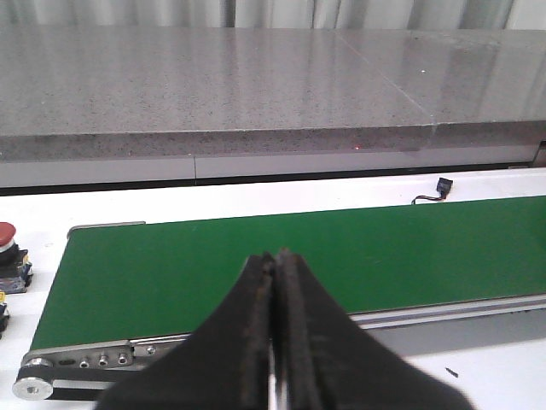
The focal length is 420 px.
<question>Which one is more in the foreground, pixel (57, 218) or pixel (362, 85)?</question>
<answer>pixel (57, 218)</answer>
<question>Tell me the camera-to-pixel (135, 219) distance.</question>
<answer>574 mm</answer>
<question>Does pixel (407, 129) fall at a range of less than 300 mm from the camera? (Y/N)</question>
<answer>N</answer>
